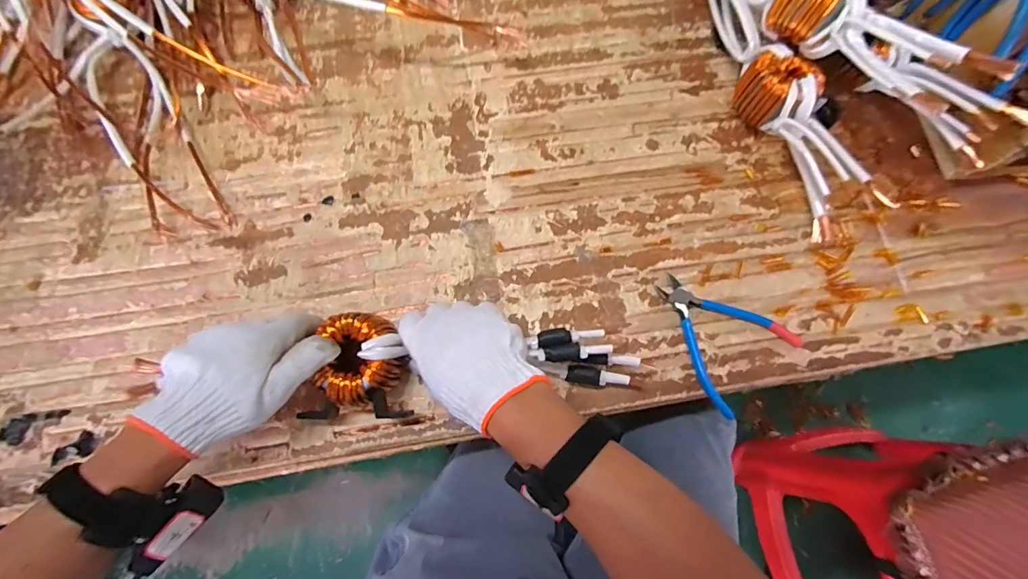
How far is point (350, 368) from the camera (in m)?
0.401
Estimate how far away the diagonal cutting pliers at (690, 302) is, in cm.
47.9
